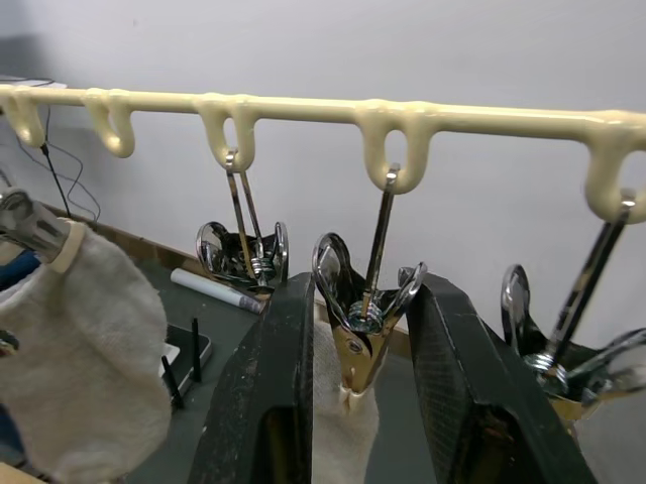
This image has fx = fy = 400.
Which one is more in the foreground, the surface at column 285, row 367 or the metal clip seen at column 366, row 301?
surface at column 285, row 367
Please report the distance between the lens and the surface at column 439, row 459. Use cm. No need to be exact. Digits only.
7
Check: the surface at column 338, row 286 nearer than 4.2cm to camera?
no
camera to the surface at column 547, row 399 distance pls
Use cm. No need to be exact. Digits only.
6
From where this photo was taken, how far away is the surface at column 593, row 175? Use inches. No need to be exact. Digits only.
3
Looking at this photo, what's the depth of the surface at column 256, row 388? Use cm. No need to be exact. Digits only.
6
